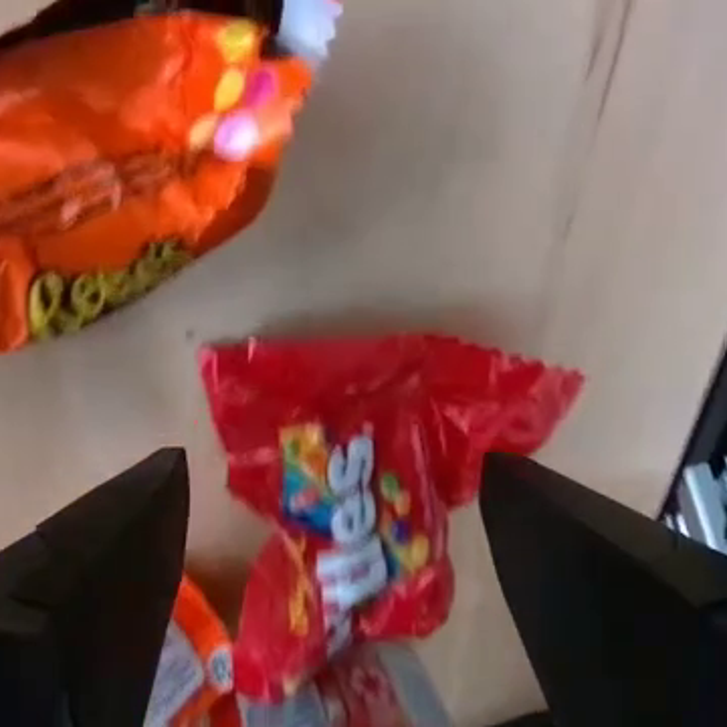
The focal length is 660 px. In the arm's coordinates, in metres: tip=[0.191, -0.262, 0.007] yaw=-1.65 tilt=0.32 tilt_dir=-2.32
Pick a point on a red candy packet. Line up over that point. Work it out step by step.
Red candy packet: at (374, 485)
Going straight down, the gripper lands at: (335, 467)
Offset right in the picture ≈ 0.009 m
Offset up in the picture ≈ -0.006 m
Picture right, in the arm's axes = (cos(yaw), sin(yaw)) = (cos(-1.65), sin(-1.65)) = (-0.079, -0.997)
Picture up, in the arm's axes = (-sin(yaw), cos(yaw)) = (0.997, -0.079)
Move = offset right × picture right + offset up × picture up = 0.009 × (-0.079, -0.997) + (-0.006) × (0.997, -0.079) = (-0.007, -0.008) m
Target = tip + move = (0.191, -0.262) + (-0.007, -0.008) = (0.184, -0.270) m
Length of the move = √((-0.007)² + (-0.008)²) = 0.011 m
Lined up to begin with (within 0.02 m)? 0.011 < 0.02, so yes
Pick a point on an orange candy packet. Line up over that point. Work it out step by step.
Orange candy packet: at (39, 186)
Going straight down, the gripper lands at: (335, 467)
Offset right in the picture ≈ -0.038 m
Offset up in the picture ≈ 0.052 m
Picture right, in the arm's axes = (cos(yaw), sin(yaw)) = (cos(-1.65), sin(-1.65)) = (-0.079, -0.997)
Picture up, in the arm's axes = (-sin(yaw), cos(yaw)) = (0.997, -0.079)
Move = offset right × picture right + offset up × picture up = -0.038 × (-0.079, -0.997) + 0.052 × (0.997, -0.079) = (0.055, 0.034) m
Target = tip + move = (0.191, -0.262) + (0.055, 0.034) = (0.246, -0.228) m
Length of the move = √(0.055² + 0.034²) = 0.065 m
Lined up to begin with (within 0.02 m)? 0.065 ≥ 0.02, so no
